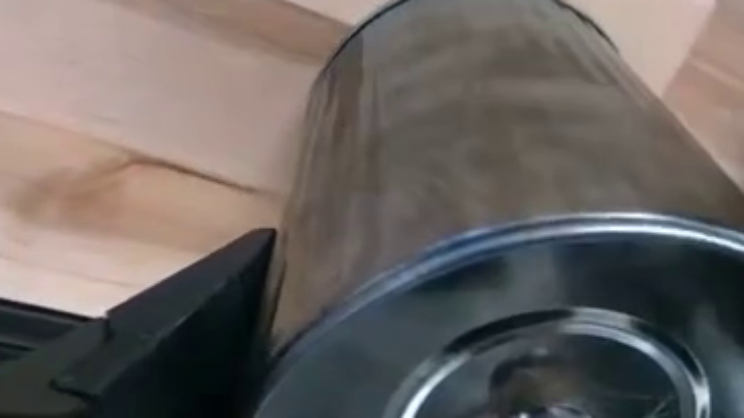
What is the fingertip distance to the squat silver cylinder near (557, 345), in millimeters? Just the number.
29

